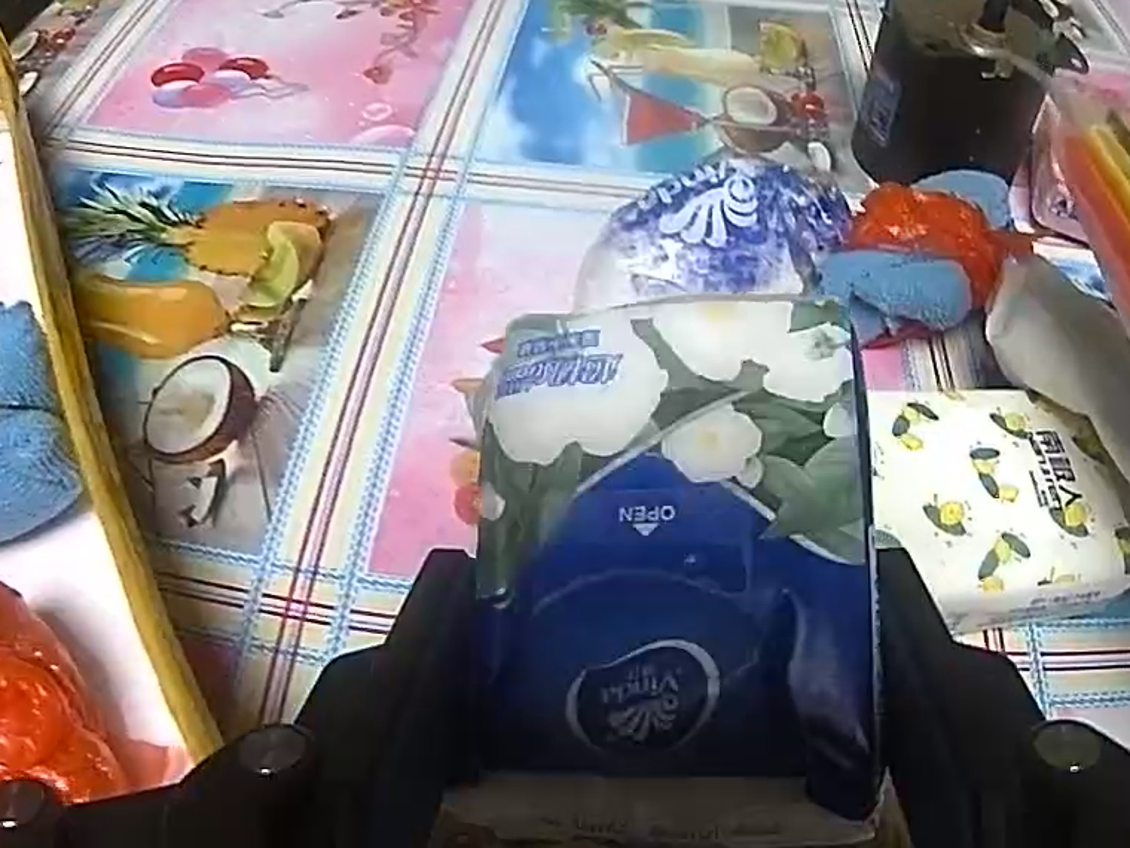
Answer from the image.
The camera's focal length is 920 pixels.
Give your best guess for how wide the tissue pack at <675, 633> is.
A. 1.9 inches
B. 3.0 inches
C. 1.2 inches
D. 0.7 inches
A.
